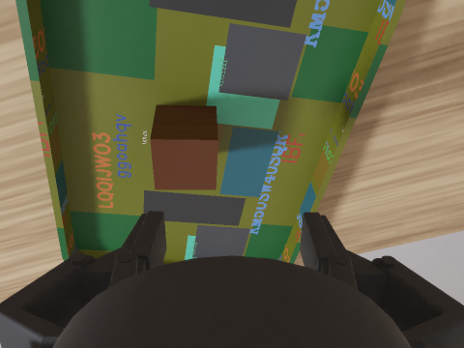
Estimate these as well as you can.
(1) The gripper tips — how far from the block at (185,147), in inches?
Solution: roughly 1.9 in
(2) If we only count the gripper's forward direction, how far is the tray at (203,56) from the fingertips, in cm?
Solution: Something like 5.9 cm.
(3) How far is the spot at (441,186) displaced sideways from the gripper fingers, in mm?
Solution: About 141 mm to the right, I think.
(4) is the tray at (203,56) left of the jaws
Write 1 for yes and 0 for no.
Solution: 1
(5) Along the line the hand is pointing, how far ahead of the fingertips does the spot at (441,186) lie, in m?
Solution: It's 0.102 m.
